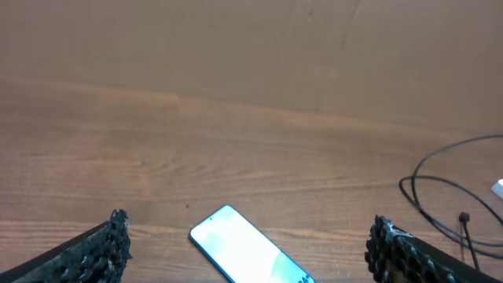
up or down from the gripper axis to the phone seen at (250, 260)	down
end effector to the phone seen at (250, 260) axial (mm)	147
